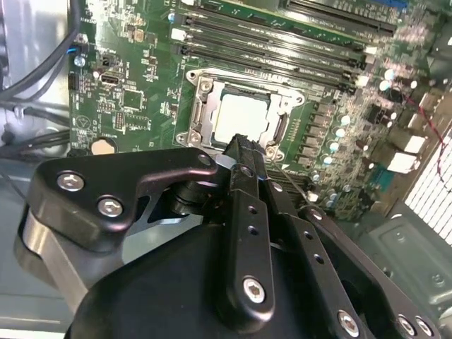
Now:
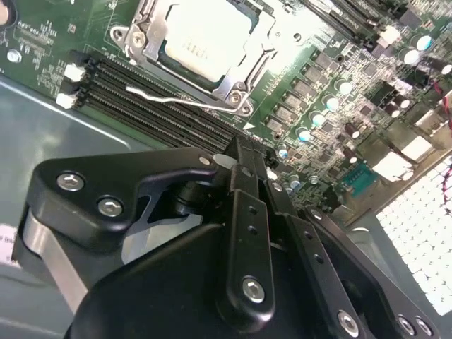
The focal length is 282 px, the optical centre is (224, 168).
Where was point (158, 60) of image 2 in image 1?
[211, 145]
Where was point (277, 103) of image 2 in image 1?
[300, 145]
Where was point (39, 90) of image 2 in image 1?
hidden
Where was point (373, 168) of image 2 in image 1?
[388, 168]
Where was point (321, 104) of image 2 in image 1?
[332, 135]
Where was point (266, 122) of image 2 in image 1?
[297, 160]
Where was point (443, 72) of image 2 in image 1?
[412, 87]
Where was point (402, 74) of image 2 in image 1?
[384, 95]
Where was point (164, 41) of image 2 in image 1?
[213, 132]
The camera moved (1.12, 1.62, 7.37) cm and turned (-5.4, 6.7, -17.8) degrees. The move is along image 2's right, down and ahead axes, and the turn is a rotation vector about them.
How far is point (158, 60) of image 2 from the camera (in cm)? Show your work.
Same point in image 1: (211, 145)
Lens distortion: small
Without the rotation = (211, 145) rotated by (5.4, -6.7, 17.8) degrees = (190, 110)
Disparity in y = 110 - 60 = 50 px
Pixels from centre = 110 - 168 = -58 px
Depth = (focal length × move down - pixels from centre × move ahead) / disparity = (282 × 1.62 - (-58) × 7.37) / 50 = (456.84 - (-427.46)) / 50 = 884.3 / 50 = 17.7 cm
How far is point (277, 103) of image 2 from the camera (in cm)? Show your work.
Same point in image 1: (300, 145)
Lens distortion: small
Without the rotation = (300, 145) rotated by (5.4, -6.7, 17.8) degrees = (274, 138)
Disparity in y = 138 - 103 = 35 px
Pixels from centre = 138 - 168 = -30 px
Depth = (focal length × move down - pixels from centre × move ahead) / disparity = (282 × 1.62 - (-30) × 7.37) / 35 = (456.84 - (-221.1)) / 35 = 677.94 / 35 = 19.4 cm
